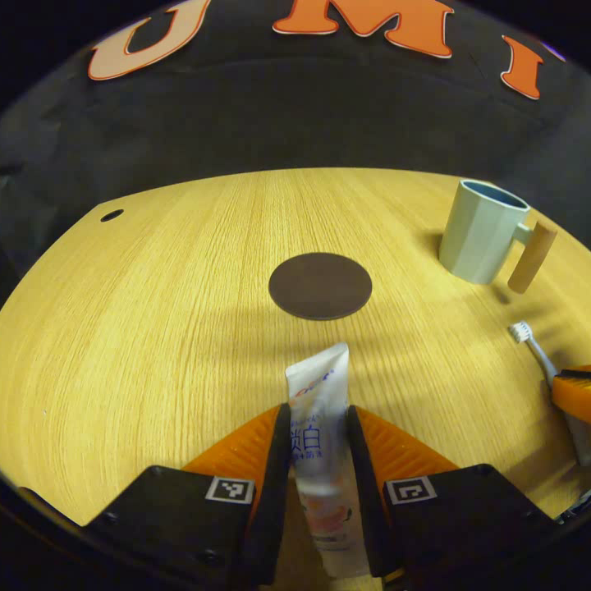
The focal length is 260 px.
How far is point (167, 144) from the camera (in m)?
0.379
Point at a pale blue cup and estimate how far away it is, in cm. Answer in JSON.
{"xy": [479, 231], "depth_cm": 19.6}
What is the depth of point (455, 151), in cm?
49.1
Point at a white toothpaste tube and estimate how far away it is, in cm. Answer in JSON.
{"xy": [318, 394], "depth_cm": 12.8}
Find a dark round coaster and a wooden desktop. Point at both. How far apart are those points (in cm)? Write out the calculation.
Dark round coaster: at (321, 285), depth ≈ 23.7 cm
Wooden desktop: at (137, 328), depth ≈ 19.9 cm
Gap across the image ≈ 17.4 cm
Depth gap = 23.7 - 19.9 = 3.8 cm
Distance = sqrt(gap across the image^2 + depth gap^2) = sqrt(17.4^2 + 3.8^2) = 17.8 cm
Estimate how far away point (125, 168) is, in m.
0.388
